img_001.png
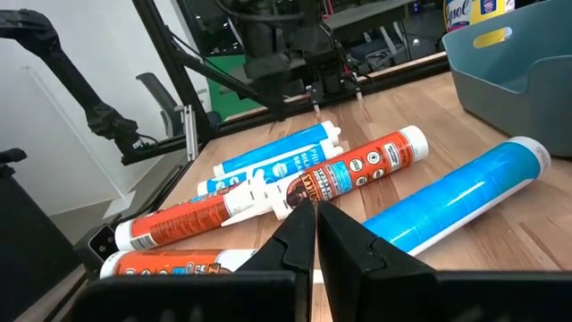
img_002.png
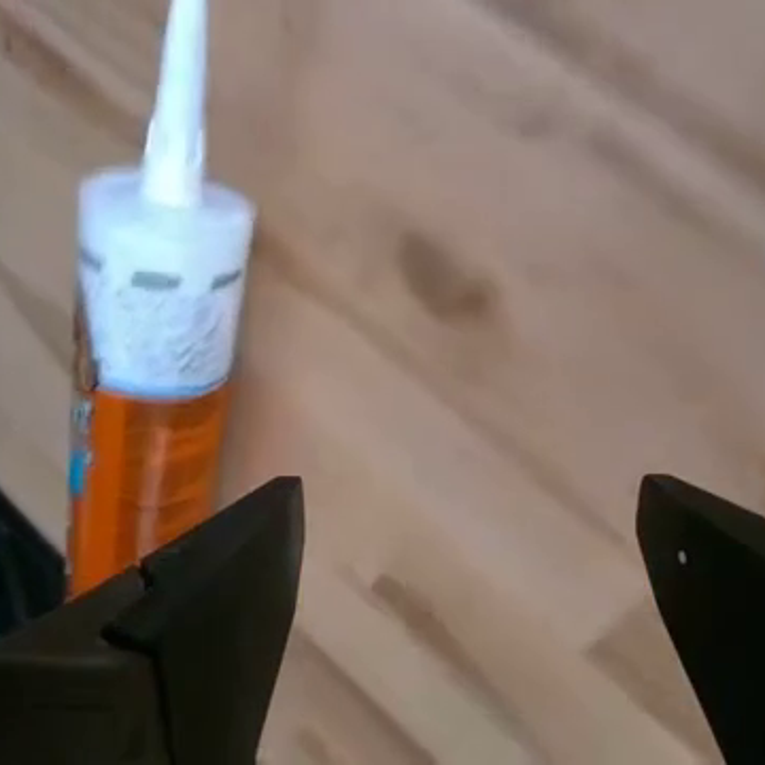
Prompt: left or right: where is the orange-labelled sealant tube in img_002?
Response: left

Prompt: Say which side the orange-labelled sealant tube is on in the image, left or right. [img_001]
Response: right

